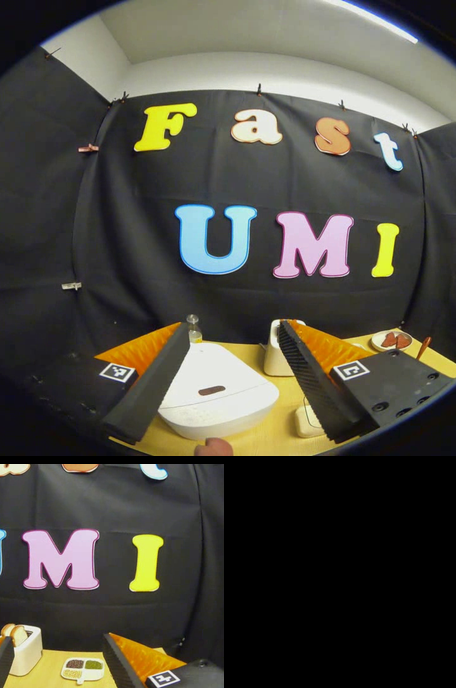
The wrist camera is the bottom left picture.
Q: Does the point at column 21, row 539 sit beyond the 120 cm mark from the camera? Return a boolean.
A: False
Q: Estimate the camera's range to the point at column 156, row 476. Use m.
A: I'd estimate 0.839 m.
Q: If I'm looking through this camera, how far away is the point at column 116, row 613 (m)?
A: Somewhere near 0.869 m.
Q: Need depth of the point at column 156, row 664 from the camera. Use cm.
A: It's roughly 10.1 cm from the lens.
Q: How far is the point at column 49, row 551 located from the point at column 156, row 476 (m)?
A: I get 0.744 m.
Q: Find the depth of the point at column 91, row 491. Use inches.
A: The depth is 30.7 in.
